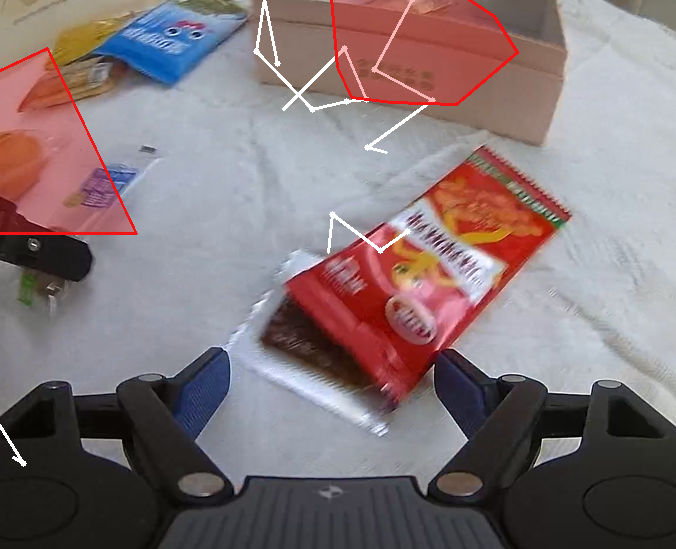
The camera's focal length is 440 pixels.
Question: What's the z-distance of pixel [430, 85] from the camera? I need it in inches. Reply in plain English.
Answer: Looks like 9.7 inches.

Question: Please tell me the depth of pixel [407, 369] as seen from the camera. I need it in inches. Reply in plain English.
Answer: It's roughly 6.3 inches from the lens.

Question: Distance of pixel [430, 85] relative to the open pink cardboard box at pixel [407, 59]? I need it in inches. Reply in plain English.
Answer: It's about 0.9 inches.

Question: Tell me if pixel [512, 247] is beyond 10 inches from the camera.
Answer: no

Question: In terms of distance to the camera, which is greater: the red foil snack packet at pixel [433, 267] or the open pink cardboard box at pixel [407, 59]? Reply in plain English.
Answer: The open pink cardboard box, I'd say.

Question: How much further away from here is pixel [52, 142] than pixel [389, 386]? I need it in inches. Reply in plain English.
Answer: Something like 4.3 inches.

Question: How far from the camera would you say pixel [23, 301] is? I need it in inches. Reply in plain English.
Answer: I'd estimate 7.0 inches.

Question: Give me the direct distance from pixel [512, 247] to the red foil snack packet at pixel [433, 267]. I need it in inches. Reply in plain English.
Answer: Best guess: 1.7 inches.

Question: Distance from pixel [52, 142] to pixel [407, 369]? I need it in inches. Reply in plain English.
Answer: About 11.6 inches, straight-line.

